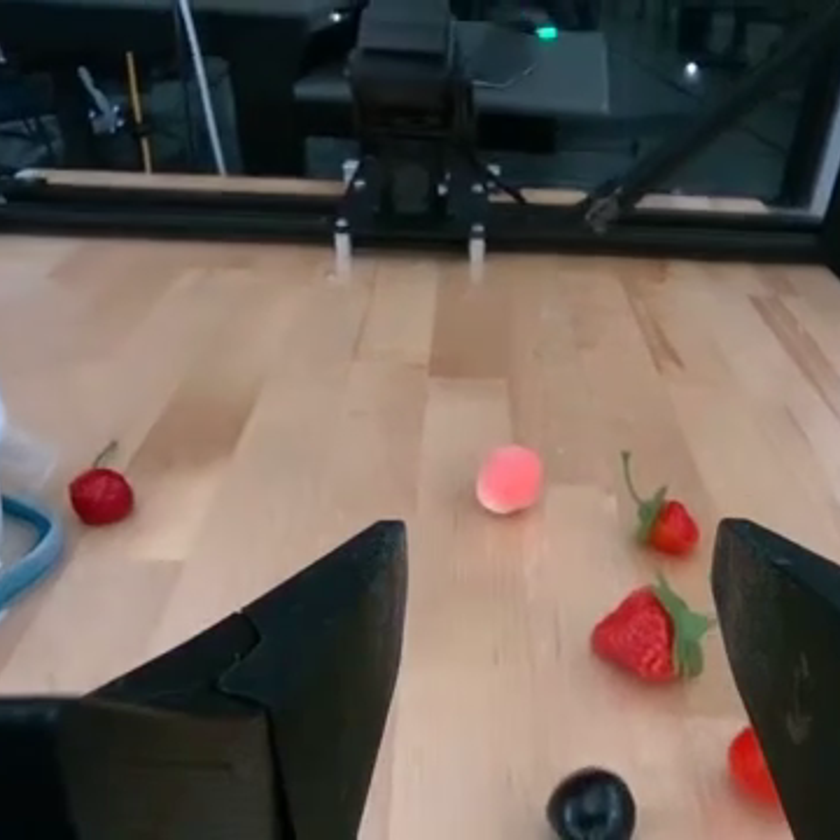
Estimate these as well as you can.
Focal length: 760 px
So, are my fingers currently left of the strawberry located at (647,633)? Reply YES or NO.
YES

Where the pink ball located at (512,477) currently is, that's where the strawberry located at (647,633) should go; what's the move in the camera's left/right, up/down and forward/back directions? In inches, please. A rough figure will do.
left 2 inches, up 2 inches, forward 3 inches

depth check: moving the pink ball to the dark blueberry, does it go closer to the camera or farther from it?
closer

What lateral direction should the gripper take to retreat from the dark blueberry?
left

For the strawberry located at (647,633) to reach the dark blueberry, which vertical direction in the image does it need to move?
down

